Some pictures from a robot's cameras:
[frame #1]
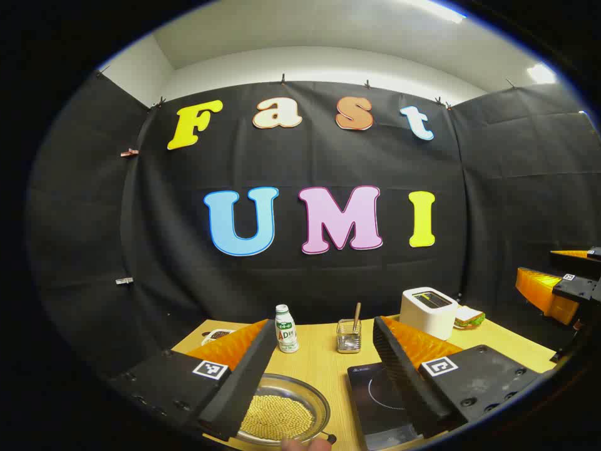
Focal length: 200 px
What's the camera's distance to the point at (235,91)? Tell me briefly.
Roughly 0.861 meters.

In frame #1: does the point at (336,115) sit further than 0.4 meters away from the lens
Yes

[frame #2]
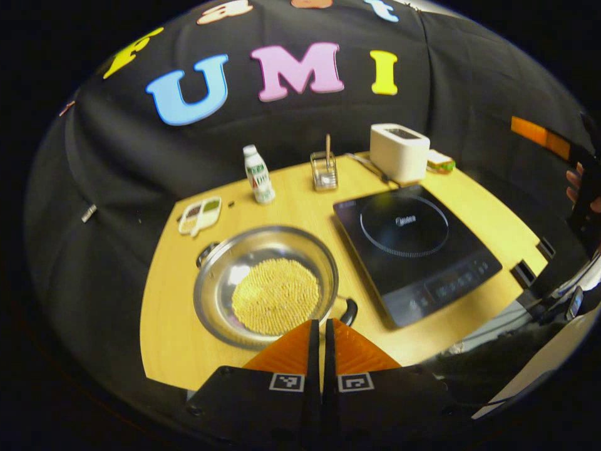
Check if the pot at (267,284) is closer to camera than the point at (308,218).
Yes

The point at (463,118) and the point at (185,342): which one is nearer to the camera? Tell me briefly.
the point at (185,342)

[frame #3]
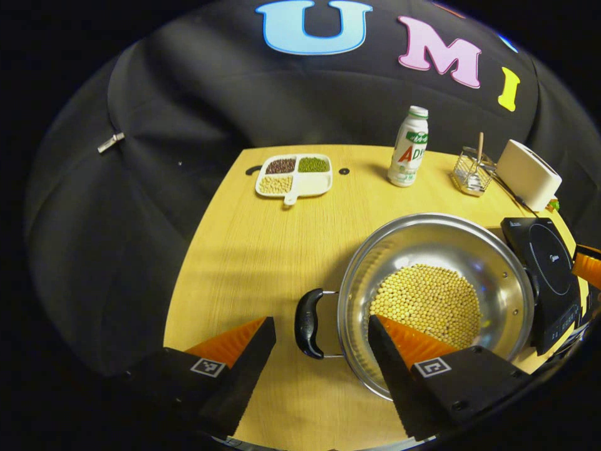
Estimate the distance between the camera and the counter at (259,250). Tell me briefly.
The camera is 0.309 meters from the counter at (259,250).

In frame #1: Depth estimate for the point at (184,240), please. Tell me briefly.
Roughly 0.824 meters from the viewpoint.

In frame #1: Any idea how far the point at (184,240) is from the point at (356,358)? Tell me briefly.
Estimated: 0.874 meters.

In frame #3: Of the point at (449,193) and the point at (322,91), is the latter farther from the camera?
Yes

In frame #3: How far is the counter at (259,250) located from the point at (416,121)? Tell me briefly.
Best guess: 0.382 meters.

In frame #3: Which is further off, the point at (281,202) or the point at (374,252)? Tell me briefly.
The point at (281,202) is further away.

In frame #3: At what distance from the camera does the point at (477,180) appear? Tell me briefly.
0.337 meters.

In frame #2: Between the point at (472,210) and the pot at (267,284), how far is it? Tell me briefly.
Close to 0.571 meters.

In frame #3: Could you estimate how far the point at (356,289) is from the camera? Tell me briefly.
Approximately 0.213 meters.

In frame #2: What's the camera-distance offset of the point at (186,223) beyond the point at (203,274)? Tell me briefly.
By about 0.271 meters.

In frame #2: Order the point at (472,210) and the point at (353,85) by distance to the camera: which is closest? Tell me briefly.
The point at (472,210) is the nearer one.

